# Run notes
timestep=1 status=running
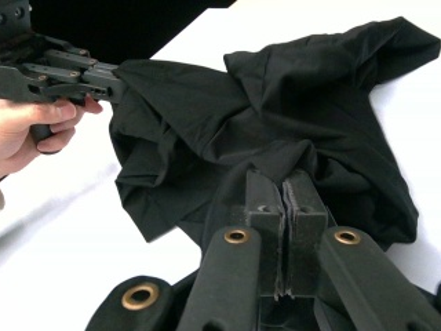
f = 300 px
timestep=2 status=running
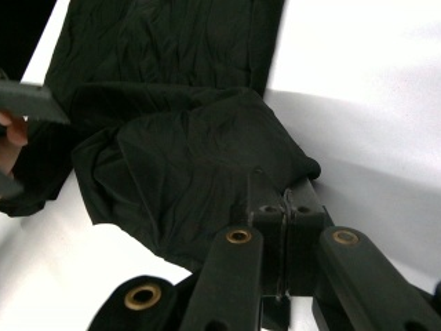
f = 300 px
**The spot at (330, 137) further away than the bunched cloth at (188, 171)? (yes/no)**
No.

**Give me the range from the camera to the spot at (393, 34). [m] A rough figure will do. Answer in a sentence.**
The distance from the camera to the spot at (393, 34) is 0.12m.

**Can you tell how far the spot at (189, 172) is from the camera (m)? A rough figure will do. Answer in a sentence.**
The spot at (189, 172) sits 0.17m from the camera.

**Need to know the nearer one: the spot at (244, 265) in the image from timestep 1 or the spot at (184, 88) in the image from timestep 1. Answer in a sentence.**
Between the spot at (244, 265) in the image from timestep 1 and the spot at (184, 88) in the image from timestep 1, the one more in the foreground is the spot at (244, 265) in the image from timestep 1.

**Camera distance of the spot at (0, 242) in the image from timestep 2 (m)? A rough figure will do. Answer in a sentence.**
In camera coordinates, the spot at (0, 242) in the image from timestep 2 has a depth of 0.37m.

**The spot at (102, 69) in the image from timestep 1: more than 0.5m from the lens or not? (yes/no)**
No.

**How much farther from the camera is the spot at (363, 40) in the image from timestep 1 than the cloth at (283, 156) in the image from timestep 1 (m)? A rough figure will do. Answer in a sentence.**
The additional distance from the camera to the spot at (363, 40) in the image from timestep 1, beyond the cloth at (283, 156) in the image from timestep 1, is 0.10m.

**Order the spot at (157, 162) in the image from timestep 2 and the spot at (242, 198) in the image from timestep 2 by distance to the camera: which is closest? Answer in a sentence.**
For the spot at (157, 162) in the image from timestep 2 versus the spot at (242, 198) in the image from timestep 2, closer to the camera is the spot at (242, 198) in the image from timestep 2.

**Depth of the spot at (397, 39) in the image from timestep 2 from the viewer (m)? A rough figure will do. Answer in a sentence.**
Measured from the camera, the spot at (397, 39) in the image from timestep 2 is 0.12m away.

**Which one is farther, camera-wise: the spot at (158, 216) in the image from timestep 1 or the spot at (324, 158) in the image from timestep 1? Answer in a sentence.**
Of the spot at (158, 216) in the image from timestep 1 and the spot at (324, 158) in the image from timestep 1, the camera is farther from the spot at (158, 216) in the image from timestep 1.

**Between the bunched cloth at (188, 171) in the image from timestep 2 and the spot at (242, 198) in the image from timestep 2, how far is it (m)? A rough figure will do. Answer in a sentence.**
distance from the spot at (242, 198) in the image from timestep 2 to the bunched cloth at (188, 171) in the image from timestep 2 is roughly 0.05m

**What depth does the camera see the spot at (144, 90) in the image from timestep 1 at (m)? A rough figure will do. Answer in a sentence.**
Seen from the camera, the spot at (144, 90) in the image from timestep 1 lies at a depth of 0.23m.

